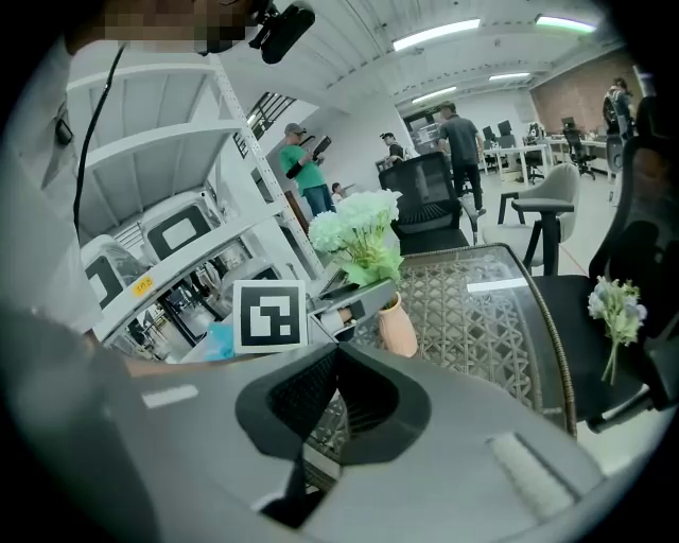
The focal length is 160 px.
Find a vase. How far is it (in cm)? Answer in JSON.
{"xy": [397, 329], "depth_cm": 23.1}
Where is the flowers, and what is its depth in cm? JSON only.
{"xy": [361, 228], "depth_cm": 18.6}
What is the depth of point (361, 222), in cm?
18.0
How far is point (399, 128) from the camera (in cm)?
295.8
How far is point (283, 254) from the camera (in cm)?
112.5
